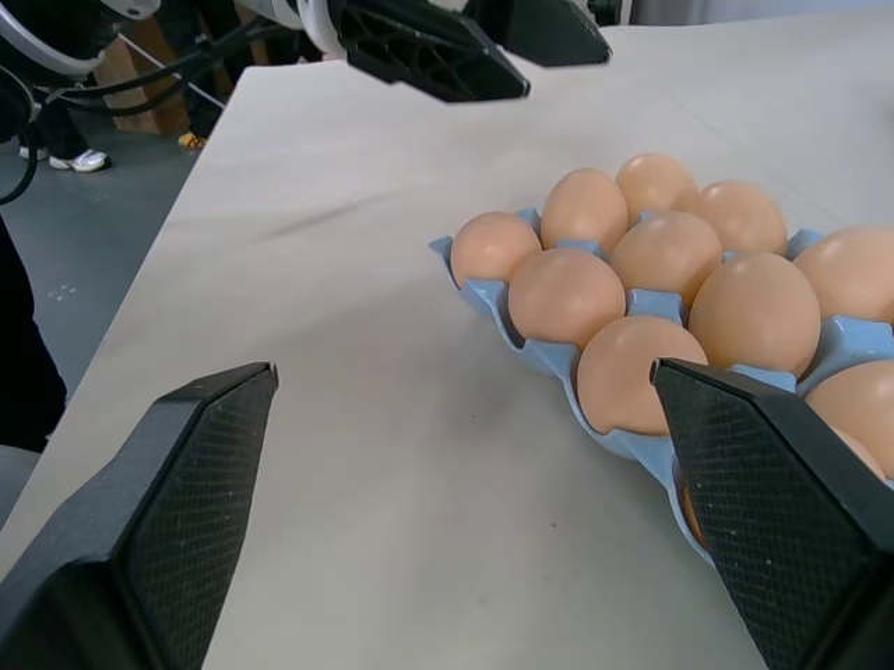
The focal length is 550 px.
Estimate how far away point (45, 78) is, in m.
0.28
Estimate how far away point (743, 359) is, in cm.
17.9
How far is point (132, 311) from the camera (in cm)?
27.5
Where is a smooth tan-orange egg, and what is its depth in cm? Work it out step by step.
Pixel: (668, 251)
Edge pixels: (631, 230), (702, 282)
Apparent span = √((702 - 631)² + (282 - 230)²) = 88 px
Real span ≈ 3.5 cm
Depth = focal length × real span / apparent span = 550 × 3.5 / 88 = 21.9 cm
